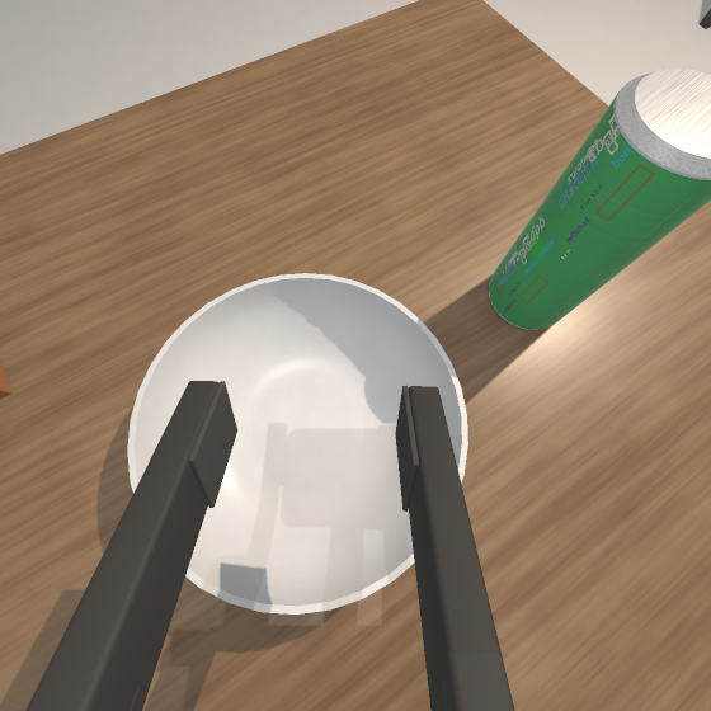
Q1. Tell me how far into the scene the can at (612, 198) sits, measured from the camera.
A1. 14.8 centimetres

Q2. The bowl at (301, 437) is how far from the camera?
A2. 21.6 centimetres

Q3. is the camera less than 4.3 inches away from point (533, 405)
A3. no

